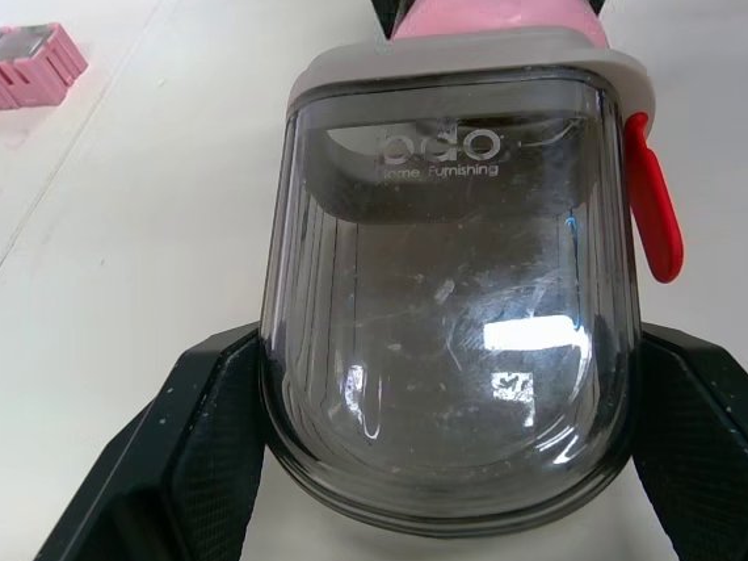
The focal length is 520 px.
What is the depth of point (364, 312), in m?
0.088
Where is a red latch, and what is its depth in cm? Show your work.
Position in the image: (652, 218)
Edges: (626, 122), (674, 279)
Apparent size = √((674 − 626)² + (279 − 122)²) = 164 px
Physical size ≈ 3.2 cm
Depth = focal length × physical size / apparent size = 520 × 3.2 / 164 = 10.1 cm
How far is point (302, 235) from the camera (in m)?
0.095
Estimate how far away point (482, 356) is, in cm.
8.3
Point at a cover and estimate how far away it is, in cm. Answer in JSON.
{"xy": [454, 293], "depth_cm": 8.7}
